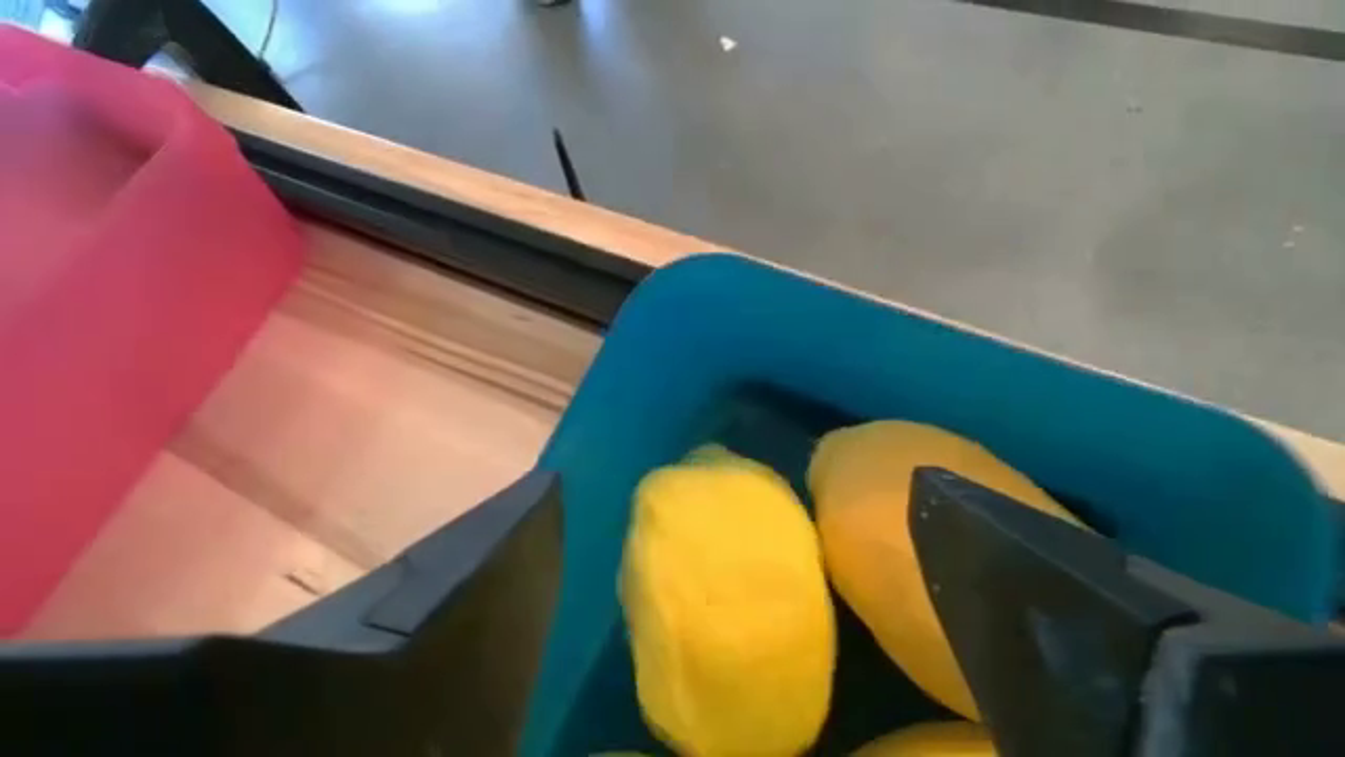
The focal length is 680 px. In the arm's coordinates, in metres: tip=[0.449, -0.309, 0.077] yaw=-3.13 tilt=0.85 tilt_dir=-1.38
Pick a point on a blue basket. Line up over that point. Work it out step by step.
Blue basket: pixel (749, 356)
Going straight down, the gripper lands at: (769, 546)
Offset right in the image ≈ -0.002 m
Offset up in the image ≈ 0.047 m
Image right, in the arm's axes = (cos(yaw), sin(yaw)) = (cos(-3.13), sin(-3.13)) = (-1.000, -0.012)
Image up, in the arm's axes = (-sin(yaw), cos(yaw)) = (0.012, -1.000)
Move = offset right * image right + offset up * image up = -0.002 * (-1.000, -0.012) + 0.047 * (0.012, -1.000) = (0.003, -0.047) m
Goal = tip + move = (0.449, -0.309) + (0.003, -0.047) = (0.452, -0.356) m
Length of the move = sqrt(0.003^2 + (-0.047)^2) = 0.047 m
Lined up before the move (within 0.02 m)? 0.047 >= 0.02, so no
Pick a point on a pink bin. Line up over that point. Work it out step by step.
Pink bin: pixel (152, 242)
Going straight down, the gripper lands at: (769, 546)
Offset right in the image ≈ -0.175 m
Offset up in the image ≈ 0.092 m
Image right, in the arm's axes = (cos(yaw), sin(yaw)) = (cos(-3.13), sin(-3.13)) = (-1.000, -0.012)
Image up, in the arm's axes = (-sin(yaw), cos(yaw)) = (0.012, -1.000)
Move = offset right * image right + offset up * image up = -0.175 * (-1.000, -0.012) + 0.092 * (0.012, -1.000) = (0.176, -0.090) m
Goal = tip + move = (0.449, -0.309) + (0.176, -0.090) = (0.625, -0.399) m
Length of the move = sqrt(0.176^2 + (-0.090)^2) = 0.198 m
Lined up before the move (within 0.02 m)? 0.198 >= 0.02, so no
